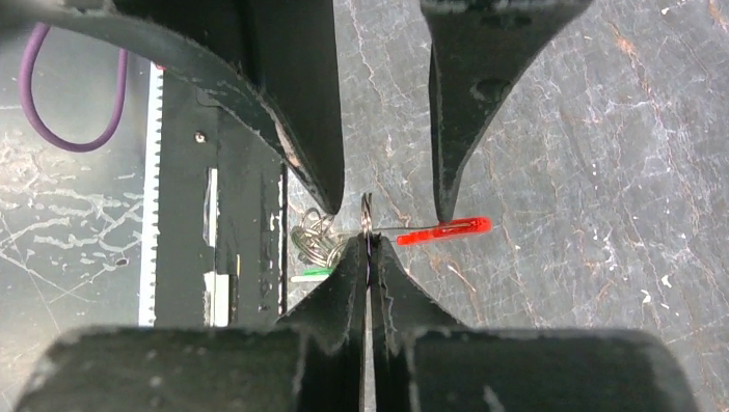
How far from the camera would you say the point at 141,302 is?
40.7 cm

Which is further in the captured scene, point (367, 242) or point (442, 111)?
point (367, 242)

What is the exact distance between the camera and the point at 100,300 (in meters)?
0.407

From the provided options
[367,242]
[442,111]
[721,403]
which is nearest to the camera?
[442,111]

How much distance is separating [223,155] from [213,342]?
1.331 ft

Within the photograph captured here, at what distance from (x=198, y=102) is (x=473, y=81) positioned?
379mm

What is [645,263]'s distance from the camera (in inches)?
16.10

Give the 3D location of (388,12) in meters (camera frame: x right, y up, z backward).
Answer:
(0.024, 0.190, -0.435)

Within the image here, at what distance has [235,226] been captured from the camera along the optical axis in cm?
41.3

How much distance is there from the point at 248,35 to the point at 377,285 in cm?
6.5

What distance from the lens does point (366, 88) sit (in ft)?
1.403

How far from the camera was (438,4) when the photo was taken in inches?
2.30

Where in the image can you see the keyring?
[368, 216]

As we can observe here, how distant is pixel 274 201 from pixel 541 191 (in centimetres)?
24.9

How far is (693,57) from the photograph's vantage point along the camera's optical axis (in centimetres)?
42.8

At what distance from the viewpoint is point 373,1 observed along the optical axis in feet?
1.432

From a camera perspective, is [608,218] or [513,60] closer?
[513,60]

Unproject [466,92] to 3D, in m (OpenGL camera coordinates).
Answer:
(0.022, 0.025, -0.096)
